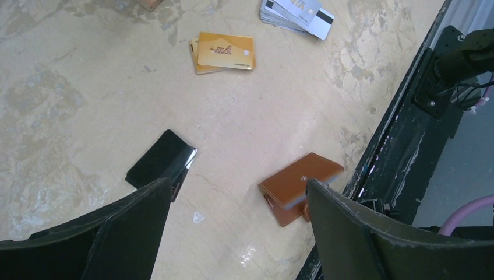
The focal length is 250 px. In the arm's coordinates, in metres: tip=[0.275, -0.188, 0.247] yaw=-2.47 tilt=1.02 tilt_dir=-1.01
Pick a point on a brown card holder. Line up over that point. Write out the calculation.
Brown card holder: at (282, 188)
Going straight down, the gripper lands at: (214, 184)
Offset right in the picture ≈ 0.096 m
Offset up in the picture ≈ -0.005 m
Picture right, in the arm's axes = (cos(yaw), sin(yaw)) = (cos(-2.47), sin(-2.47)) = (-0.783, -0.622)
Picture up, in the arm's axes = (-sin(yaw), cos(yaw)) = (0.622, -0.783)
Move = offset right × picture right + offset up × picture up = 0.096 × (-0.783, -0.622) + (-0.005) × (0.622, -0.783) = (-0.078, -0.056) m
Goal = tip + move = (0.275, -0.188) + (-0.078, -0.056) = (0.197, -0.244) m
Distance to move = √((-0.078)² + (-0.056)²) = 0.096 m
Lined up already (within 0.02 m)? 0.096 ≥ 0.02, so no
